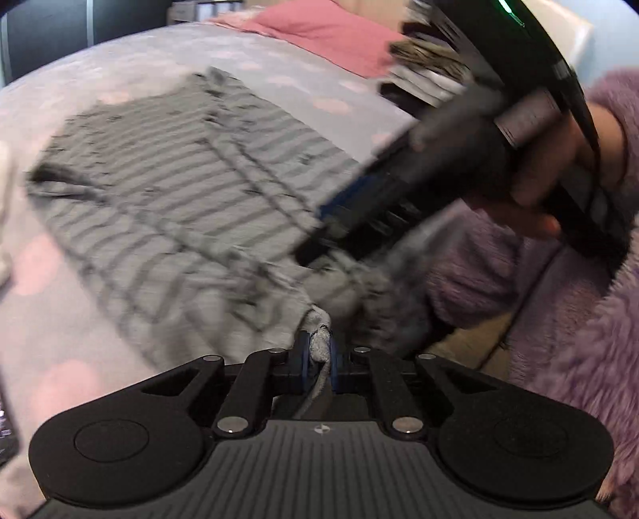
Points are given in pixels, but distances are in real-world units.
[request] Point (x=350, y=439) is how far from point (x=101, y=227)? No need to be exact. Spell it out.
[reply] Twenty-five centimetres.
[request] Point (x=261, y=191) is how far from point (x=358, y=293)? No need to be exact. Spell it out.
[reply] Fourteen centimetres.
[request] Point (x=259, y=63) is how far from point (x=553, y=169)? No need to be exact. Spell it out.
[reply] Seventy-two centimetres.
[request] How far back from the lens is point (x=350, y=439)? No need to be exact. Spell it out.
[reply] Six centimetres.
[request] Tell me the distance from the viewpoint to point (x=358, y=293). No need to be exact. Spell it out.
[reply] Twenty-five centimetres.
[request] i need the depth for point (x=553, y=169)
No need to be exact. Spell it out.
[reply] Ten centimetres.
